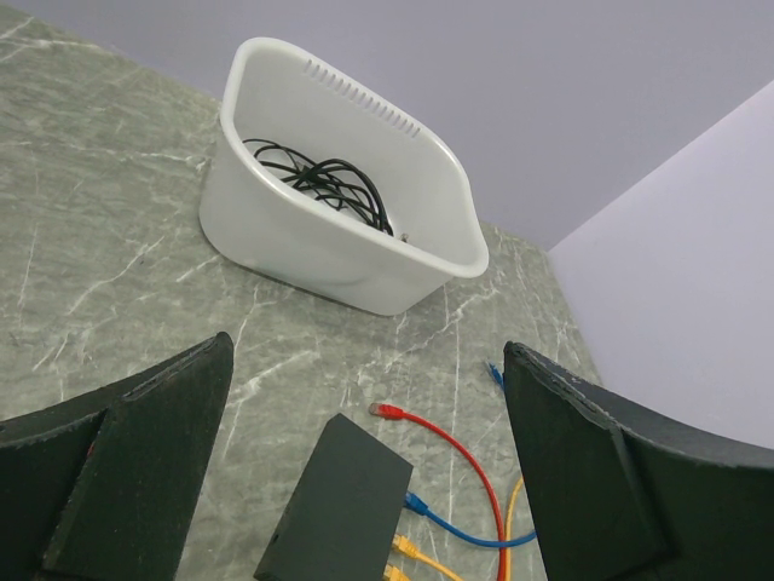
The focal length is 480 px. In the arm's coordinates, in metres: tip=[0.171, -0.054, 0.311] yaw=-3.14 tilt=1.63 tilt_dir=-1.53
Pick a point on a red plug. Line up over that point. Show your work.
Red plug: at (391, 412)
Where the gripper would land: (121, 557)
Error right in the image ~ 0.223 m
Error up in the image ~ 0.185 m
Image right, in the arm's axes = (cos(yaw), sin(yaw)) = (cos(-3.14), sin(-3.14)) = (-1.000, -0.002)
Image up, in the arm's axes = (-sin(yaw), cos(yaw)) = (0.002, -1.000)
Move = error right * image right + error up * image up = 0.223 * (-1.000, -0.002) + 0.185 * (0.002, -1.000) = (-0.223, -0.185) m
Target = tip + move = (0.171, -0.054) + (-0.223, -0.185) = (-0.052, -0.239) m
Length of the move = sqrt((-0.223)**2 + (-0.185)**2) = 0.290 m
Lined up before the move (within 0.02 m)? 0.290 >= 0.02, so no
